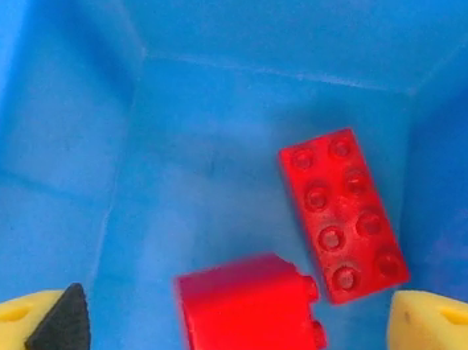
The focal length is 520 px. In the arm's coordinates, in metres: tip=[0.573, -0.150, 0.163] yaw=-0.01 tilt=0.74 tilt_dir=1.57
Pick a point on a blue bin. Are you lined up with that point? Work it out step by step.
Blue bin: pixel (187, 25)
Where the gripper would land if lowered straight down: (236, 304)
Offset right in the picture ≈ -0.019 m
Offset up in the picture ≈ 0.104 m
Picture right, in the arm's axes = (cos(yaw), sin(yaw)) = (cos(-0.01), sin(-0.01)) = (1.000, -0.010)
Picture up, in the arm's axes = (-sin(yaw), cos(yaw)) = (0.010, 1.000)
Move = offset right × picture right + offset up × picture up = -0.019 × (1.000, -0.010) + 0.104 × (0.010, 1.000) = (-0.018, 0.104) m
Goal = tip + move = (0.573, -0.150) + (-0.018, 0.104) = (0.555, -0.046) m
Length of the move = √((-0.018)² + 0.104²) = 0.106 m
Lined up (within 0.02 m)? 0.106 ≥ 0.02, so no
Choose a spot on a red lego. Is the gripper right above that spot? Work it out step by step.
Red lego: pixel (336, 200)
Where the gripper would land if lowered straight down: (236, 304)
Offset right in the picture ≈ 0.040 m
Offset up in the picture ≈ 0.038 m
Picture right, in the arm's axes = (cos(yaw), sin(yaw)) = (cos(-0.01), sin(-0.01)) = (1.000, -0.010)
Picture up, in the arm's axes = (-sin(yaw), cos(yaw)) = (0.010, 1.000)
Move = offset right × picture right + offset up × picture up = 0.040 × (1.000, -0.010) + 0.038 × (0.010, 1.000) = (0.040, 0.038) m
Goal = tip + move = (0.573, -0.150) + (0.040, 0.038) = (0.613, -0.112) m
Length of the move = √(0.040² + 0.038²) = 0.055 m
Lined up (within 0.02 m)? 0.055 ≥ 0.02, so no
